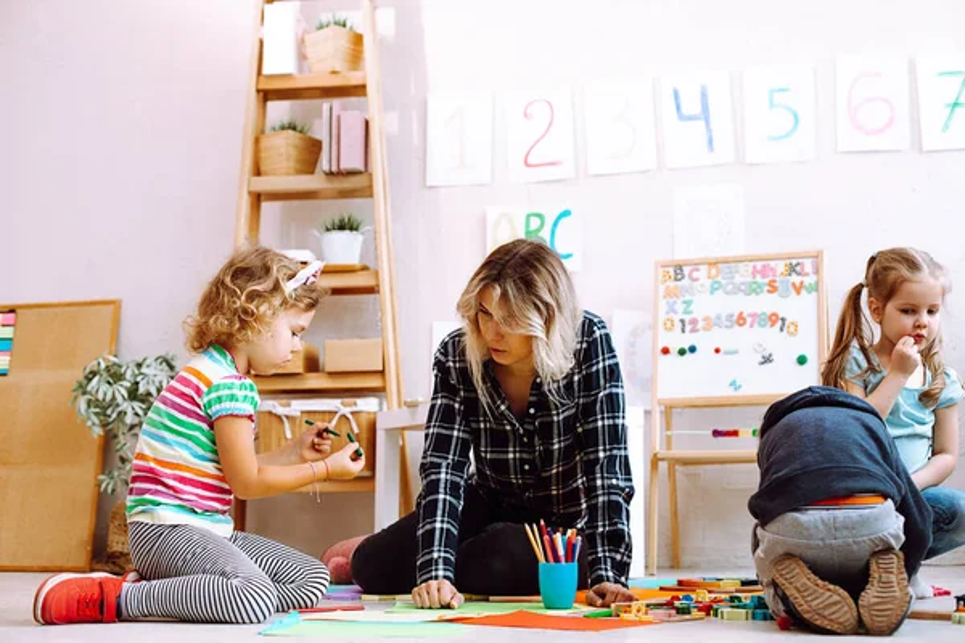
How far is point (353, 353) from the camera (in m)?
3.238
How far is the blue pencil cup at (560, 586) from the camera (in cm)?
175.2
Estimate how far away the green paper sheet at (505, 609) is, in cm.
180.1
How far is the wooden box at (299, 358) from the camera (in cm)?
329.6
